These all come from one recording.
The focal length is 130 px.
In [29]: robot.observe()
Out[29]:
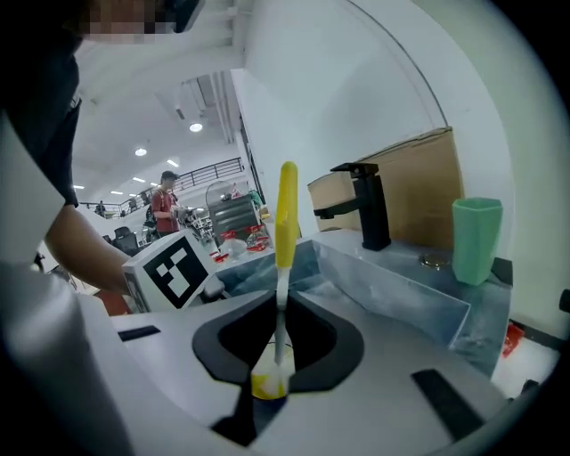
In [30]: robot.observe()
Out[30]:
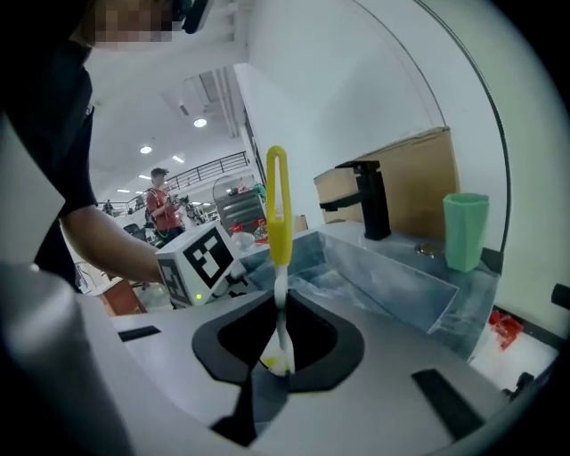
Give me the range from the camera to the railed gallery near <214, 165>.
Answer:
546.9 centimeters
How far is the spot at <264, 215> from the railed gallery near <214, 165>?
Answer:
563.4 centimeters
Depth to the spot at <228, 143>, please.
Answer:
512.5 centimeters
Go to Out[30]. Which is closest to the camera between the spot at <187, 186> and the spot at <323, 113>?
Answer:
the spot at <323, 113>
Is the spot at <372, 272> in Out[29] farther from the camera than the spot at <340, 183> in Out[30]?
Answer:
no
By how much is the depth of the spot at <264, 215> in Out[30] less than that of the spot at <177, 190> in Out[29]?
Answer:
358.7 centimeters
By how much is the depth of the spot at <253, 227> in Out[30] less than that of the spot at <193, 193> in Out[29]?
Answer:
396.9 centimeters
